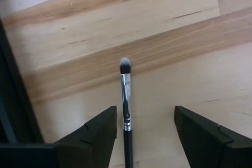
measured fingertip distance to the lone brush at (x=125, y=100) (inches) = 0.8
